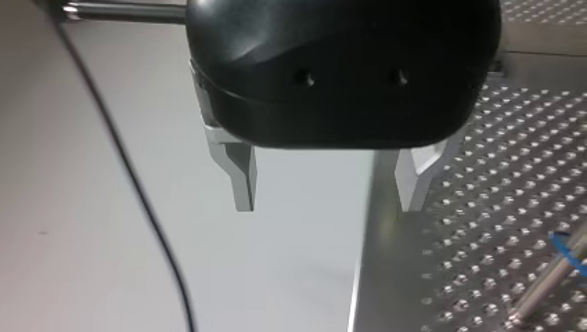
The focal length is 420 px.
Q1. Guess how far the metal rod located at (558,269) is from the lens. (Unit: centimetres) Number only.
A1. 24.3

